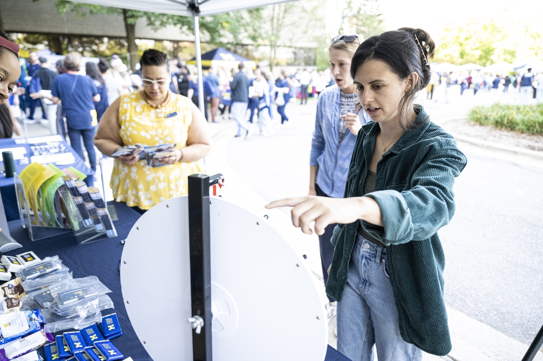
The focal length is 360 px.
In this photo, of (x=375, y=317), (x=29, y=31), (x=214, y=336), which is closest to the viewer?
(x=214, y=336)

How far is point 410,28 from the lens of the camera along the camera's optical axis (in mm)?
1191

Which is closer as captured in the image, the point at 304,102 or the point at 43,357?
the point at 43,357

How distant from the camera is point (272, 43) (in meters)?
24.4

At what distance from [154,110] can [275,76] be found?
23.4m

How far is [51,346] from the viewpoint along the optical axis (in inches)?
44.1

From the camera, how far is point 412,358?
3.98 ft

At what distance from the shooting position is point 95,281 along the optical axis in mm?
1477

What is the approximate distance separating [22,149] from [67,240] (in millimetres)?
2568

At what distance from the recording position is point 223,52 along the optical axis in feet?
49.1

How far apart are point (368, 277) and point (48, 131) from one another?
10.6 m

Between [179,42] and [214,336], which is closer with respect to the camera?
[214,336]

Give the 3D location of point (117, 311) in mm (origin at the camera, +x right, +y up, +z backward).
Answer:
(-571, -486, -1323)

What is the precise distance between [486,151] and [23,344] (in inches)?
333

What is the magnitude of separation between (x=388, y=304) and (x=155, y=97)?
1.83 meters

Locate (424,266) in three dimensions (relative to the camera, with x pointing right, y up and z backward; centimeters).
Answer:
(44, -25, -103)

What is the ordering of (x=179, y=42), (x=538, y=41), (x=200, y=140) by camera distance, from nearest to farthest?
(x=200, y=140) → (x=538, y=41) → (x=179, y=42)

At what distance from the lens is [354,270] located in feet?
4.14

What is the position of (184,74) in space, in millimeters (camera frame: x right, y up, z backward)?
(-2581, 3158, -10617)

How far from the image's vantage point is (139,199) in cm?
232

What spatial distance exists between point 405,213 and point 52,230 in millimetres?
1953

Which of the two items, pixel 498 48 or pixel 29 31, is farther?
pixel 29 31

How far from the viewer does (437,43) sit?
49.2 inches
